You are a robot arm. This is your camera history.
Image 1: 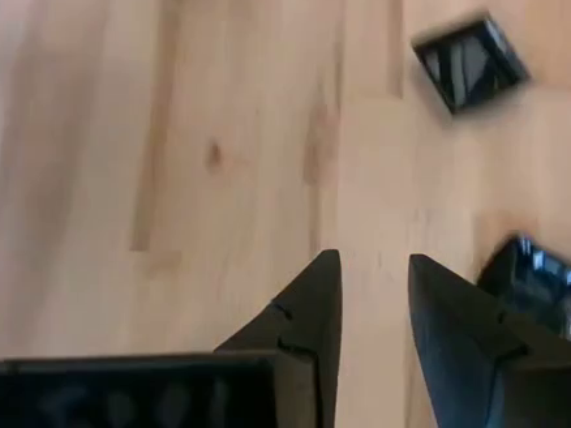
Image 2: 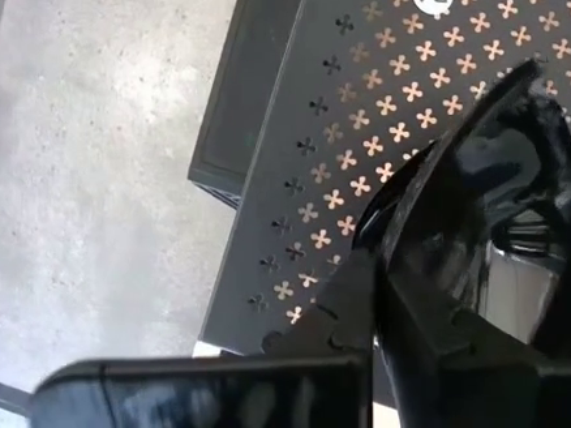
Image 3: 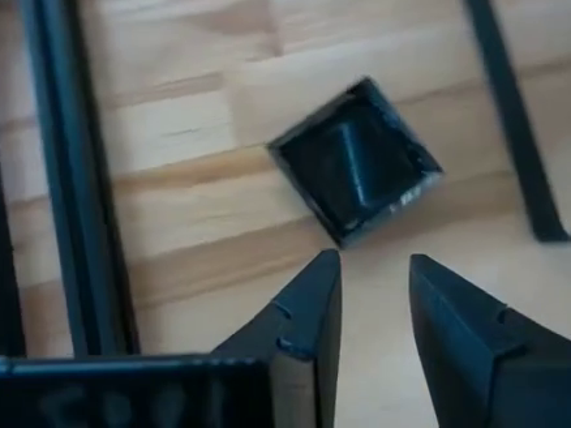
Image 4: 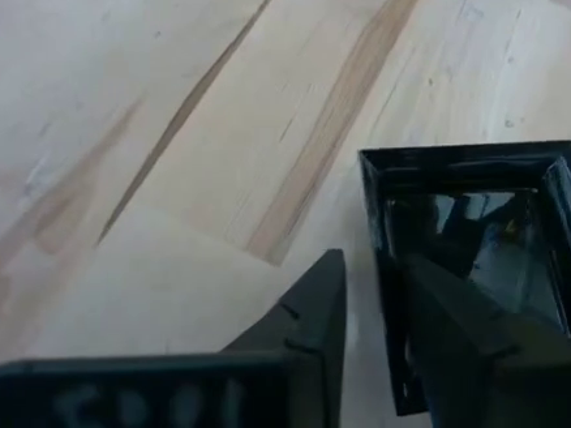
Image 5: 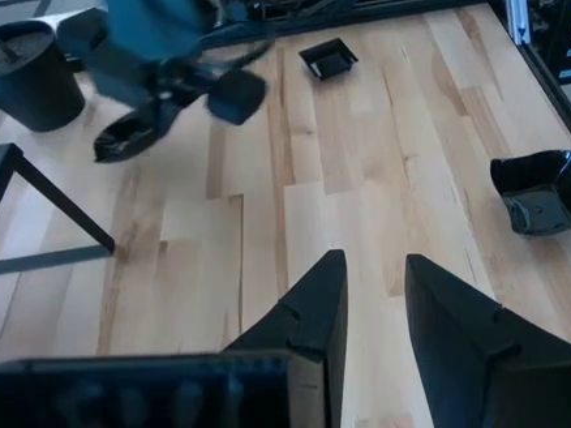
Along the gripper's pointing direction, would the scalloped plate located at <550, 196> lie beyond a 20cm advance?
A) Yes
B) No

A) Yes

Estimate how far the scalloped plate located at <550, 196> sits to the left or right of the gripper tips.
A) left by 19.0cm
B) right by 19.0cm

B) right by 19.0cm

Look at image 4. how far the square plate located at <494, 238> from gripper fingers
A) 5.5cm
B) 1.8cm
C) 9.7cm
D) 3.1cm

D) 3.1cm

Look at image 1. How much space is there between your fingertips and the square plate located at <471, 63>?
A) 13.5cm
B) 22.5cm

B) 22.5cm

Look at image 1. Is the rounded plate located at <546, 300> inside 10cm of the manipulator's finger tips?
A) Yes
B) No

B) No

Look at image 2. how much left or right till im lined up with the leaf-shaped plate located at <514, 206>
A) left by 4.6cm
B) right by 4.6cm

B) right by 4.6cm

